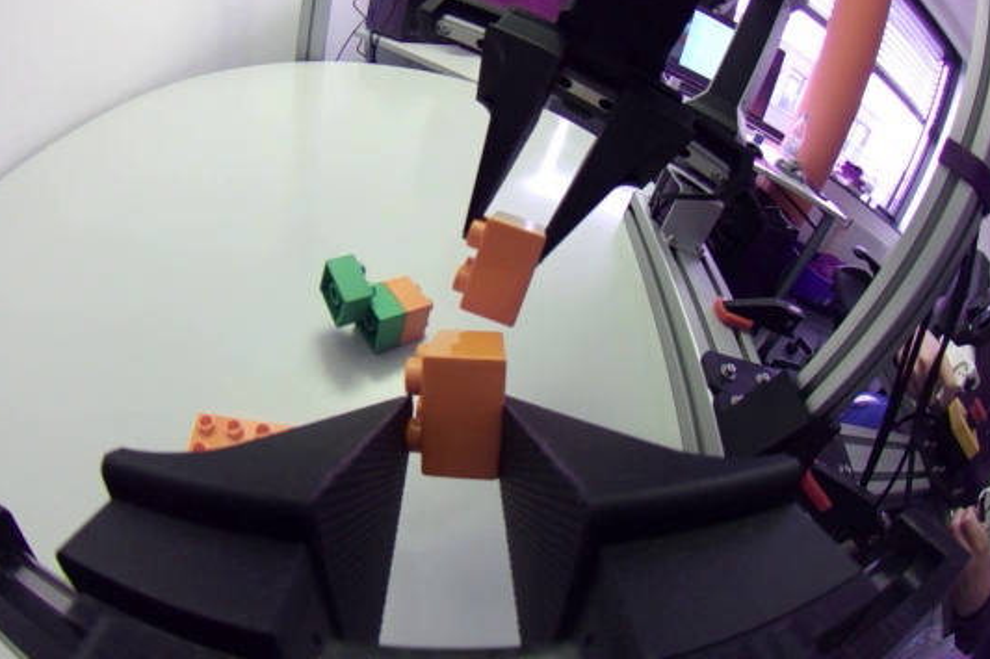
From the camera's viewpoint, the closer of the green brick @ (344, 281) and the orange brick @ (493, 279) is the orange brick.
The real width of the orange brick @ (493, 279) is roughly 1.9cm.
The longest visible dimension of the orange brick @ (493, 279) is 3.4cm.
